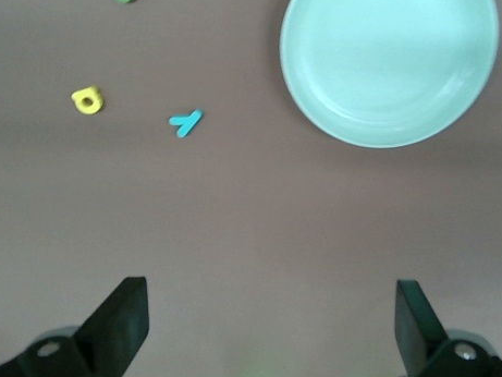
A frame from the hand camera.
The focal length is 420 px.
To be in line with the blue plate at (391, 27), the fingertips should slide 9.7 cm right.
The axial distance from the jaws to the blue plate is 25.3 cm.
Seen from the wrist camera, the blue plate sits off the gripper axis vertically, at 13.4 cm up.
